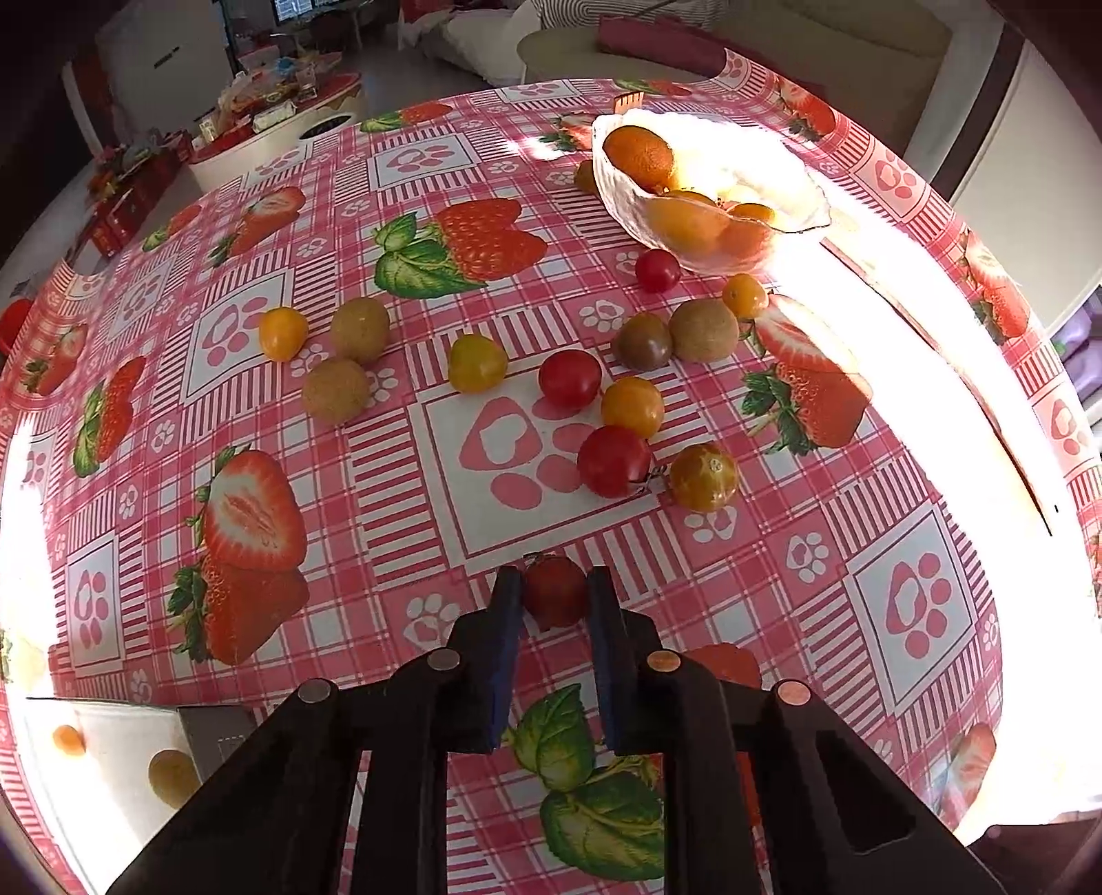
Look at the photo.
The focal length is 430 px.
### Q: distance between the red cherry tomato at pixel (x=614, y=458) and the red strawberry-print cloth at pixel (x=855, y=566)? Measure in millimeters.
105

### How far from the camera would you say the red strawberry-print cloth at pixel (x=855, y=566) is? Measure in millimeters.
130

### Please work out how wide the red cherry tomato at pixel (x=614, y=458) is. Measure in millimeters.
22

